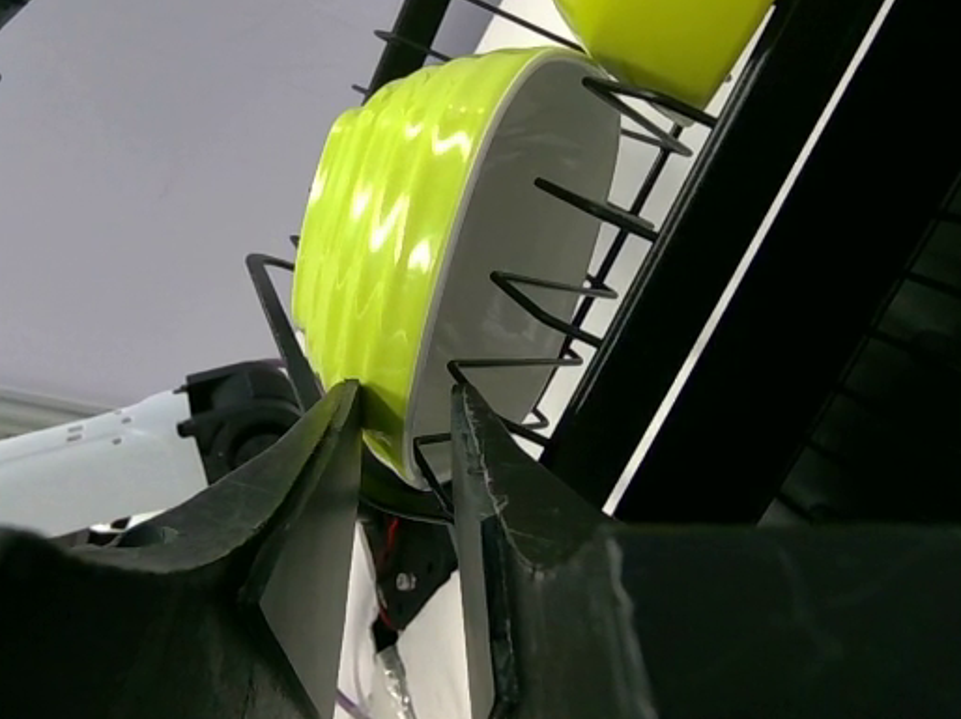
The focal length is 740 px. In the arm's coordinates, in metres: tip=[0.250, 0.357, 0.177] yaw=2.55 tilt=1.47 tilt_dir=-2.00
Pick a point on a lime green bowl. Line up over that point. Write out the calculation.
Lime green bowl: pixel (393, 185)
Going straight down, the gripper lands at: (409, 399)
Gap right in the image ≈ 0.015 m (measured in the arm's xy plane; from this camera angle, the point appears left of the landing spot)
Gap up in the image ≈ 0.039 m
Image right, in the arm's axes = (cos(yaw), sin(yaw)) = (cos(2.55), sin(2.55)) = (-0.830, 0.558)
Image up, in the arm's axes = (-sin(yaw), cos(yaw)) = (-0.558, -0.830)
Move = gap right · image right + gap up · image up = 0.015 · (-0.830, 0.558) + 0.039 · (-0.558, -0.830) = (-0.034, -0.024) m
Target = tip + move = (0.250, 0.357) + (-0.034, -0.024) = (0.216, 0.333) m
Length of the move = √((-0.034)² + (-0.024)²) = 0.042 m
Lined up to begin with (within 0.02 m)? 0.042 ≥ 0.02, so no
